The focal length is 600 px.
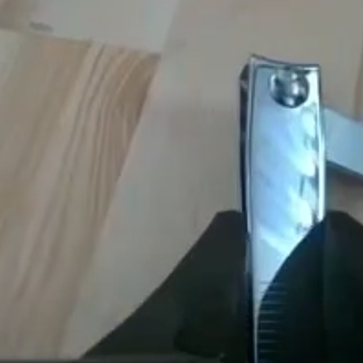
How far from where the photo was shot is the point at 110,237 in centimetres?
10.8

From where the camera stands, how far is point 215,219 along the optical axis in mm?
104

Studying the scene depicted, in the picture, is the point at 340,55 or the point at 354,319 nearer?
the point at 354,319

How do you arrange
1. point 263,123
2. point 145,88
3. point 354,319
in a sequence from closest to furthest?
point 354,319
point 263,123
point 145,88

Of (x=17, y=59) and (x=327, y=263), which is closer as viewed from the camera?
(x=327, y=263)

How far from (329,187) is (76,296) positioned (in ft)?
0.16

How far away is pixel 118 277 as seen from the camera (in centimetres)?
10.5

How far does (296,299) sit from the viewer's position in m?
0.09

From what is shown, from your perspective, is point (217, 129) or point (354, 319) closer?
point (354, 319)

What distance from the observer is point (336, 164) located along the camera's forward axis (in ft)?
0.34

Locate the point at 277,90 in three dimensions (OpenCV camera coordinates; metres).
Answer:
(0.016, -0.015, 0.099)

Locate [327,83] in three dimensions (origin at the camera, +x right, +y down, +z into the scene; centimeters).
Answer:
(2.9, -1.9, 11.4)

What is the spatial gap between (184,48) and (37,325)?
60 mm

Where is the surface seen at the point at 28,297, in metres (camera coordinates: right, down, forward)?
(-0.026, 0.020, 0.106)

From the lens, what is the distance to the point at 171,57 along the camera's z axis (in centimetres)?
12.1

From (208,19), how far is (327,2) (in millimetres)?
26

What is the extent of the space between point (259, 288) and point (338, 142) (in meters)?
0.03

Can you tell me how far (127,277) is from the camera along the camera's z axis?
0.344 feet

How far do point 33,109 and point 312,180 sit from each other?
0.06m

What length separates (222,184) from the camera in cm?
10.9

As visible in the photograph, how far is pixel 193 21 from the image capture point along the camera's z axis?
124 millimetres

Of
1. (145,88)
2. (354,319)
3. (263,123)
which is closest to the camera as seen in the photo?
(354,319)
